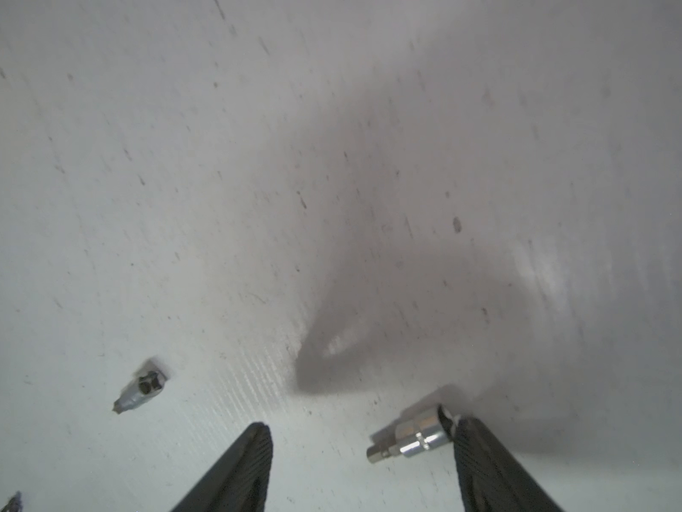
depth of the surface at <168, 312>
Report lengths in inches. 4.2 inches
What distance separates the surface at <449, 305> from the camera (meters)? 0.079 meters
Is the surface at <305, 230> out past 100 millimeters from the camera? No
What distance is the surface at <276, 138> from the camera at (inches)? 3.1 inches
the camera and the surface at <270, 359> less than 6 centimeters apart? No
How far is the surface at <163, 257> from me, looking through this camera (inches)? 3.9 inches
